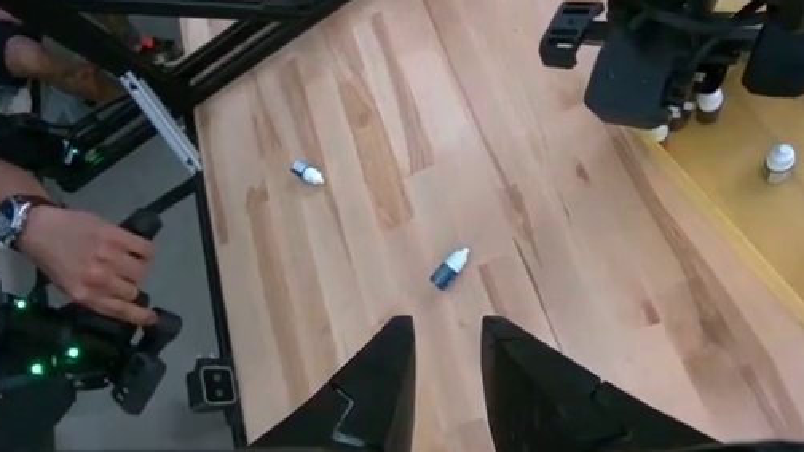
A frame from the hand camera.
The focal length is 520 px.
How far are the gripper fingertips from the white cap @ (x=780, y=162)? In inches, please. Round it. Answer in JSON.

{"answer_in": 16}

